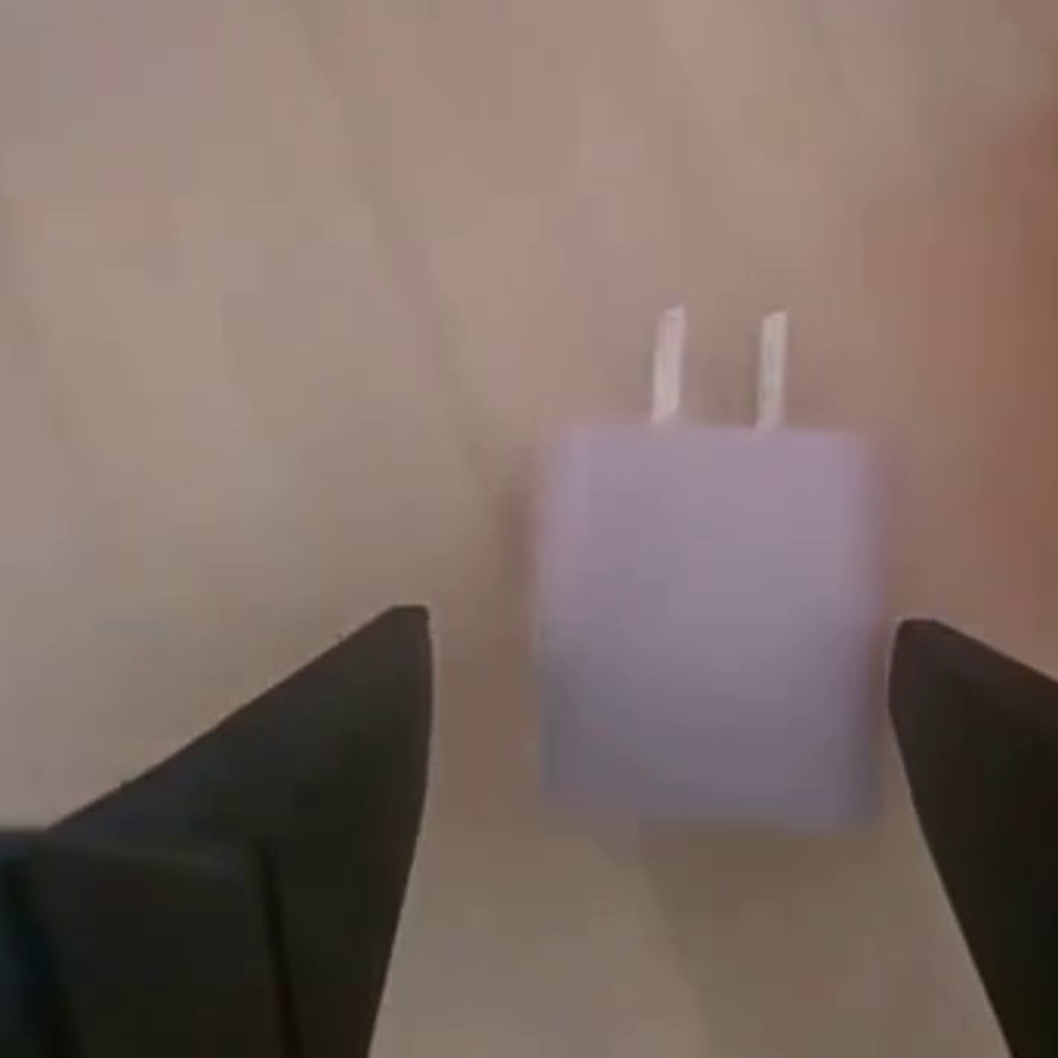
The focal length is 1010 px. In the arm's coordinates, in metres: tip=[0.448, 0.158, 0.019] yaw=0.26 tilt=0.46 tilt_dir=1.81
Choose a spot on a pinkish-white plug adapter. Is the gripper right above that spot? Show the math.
Pinkish-white plug adapter: at (714, 609)
Going straight down, the gripper lands at: (681, 671)
Gap right in the image ≈ 0.004 m
Gap up in the image ≈ 0.006 m
Image right, in the arm's axes = (cos(yaw), sin(yaw)) = (cos(0.26), sin(0.26)) = (0.966, 0.257)
Image up, in the arm's axes = (-sin(yaw), cos(yaw)) = (-0.257, 0.966)
Move = gap right · image right + gap up · image up = 0.004 · (0.966, 0.257) + 0.006 · (-0.257, 0.966) = (0.002, 0.007) m
New position = tip + move = (0.448, 0.158) + (0.002, 0.007) = (0.450, 0.165) m
Length of the move = √(0.002² + 0.007²) = 0.007 m
Lined up (within 0.02 m)? 0.007 < 0.02, so yes
